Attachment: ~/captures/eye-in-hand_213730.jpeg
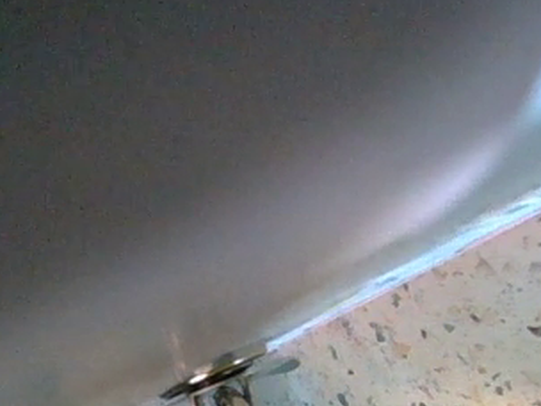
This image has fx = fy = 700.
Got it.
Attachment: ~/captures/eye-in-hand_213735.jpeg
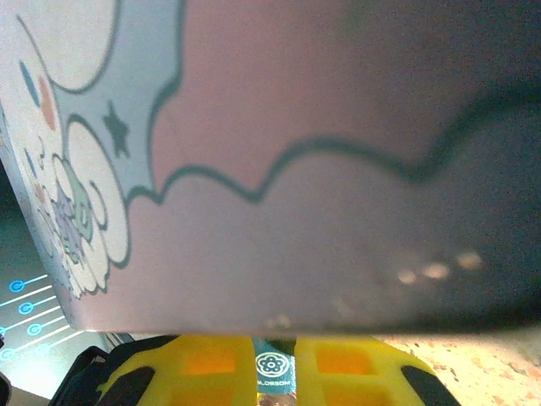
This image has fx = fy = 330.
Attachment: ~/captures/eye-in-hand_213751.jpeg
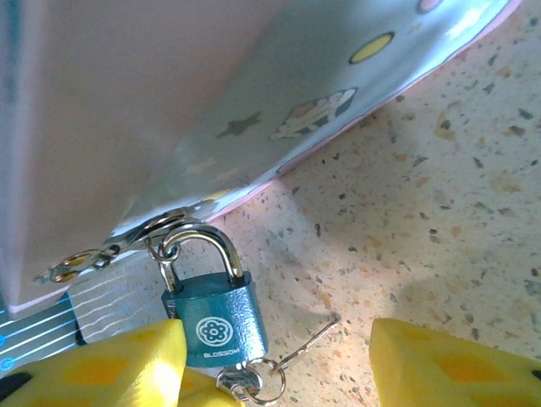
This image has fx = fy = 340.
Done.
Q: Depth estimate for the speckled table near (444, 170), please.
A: 7.4 cm
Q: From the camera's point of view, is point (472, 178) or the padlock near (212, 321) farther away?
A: the padlock near (212, 321)
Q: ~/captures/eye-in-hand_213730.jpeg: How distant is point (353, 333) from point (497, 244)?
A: 4.6 cm
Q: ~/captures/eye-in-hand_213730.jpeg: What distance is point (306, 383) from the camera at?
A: 15.8 cm
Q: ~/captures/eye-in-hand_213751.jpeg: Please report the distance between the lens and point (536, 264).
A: 6.7 cm
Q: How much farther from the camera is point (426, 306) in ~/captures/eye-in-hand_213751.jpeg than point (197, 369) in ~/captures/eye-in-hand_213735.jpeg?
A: 2.2 cm
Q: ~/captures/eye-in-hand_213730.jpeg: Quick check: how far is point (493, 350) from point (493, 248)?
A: 1.6 cm
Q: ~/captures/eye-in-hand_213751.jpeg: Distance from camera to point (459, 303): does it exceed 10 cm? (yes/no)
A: no
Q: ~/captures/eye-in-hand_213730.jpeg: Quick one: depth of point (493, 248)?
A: 9.7 cm
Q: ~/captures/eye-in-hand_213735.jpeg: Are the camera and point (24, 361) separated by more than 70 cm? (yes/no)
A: no
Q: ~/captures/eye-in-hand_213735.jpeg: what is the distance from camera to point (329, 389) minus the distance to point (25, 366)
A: -44.0 cm
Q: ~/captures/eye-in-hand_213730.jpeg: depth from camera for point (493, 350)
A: 10.2 cm
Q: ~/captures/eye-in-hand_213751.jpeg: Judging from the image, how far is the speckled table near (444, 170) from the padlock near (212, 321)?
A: 7.0 cm
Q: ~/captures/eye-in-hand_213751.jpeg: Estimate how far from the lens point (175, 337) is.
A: 8.7 cm
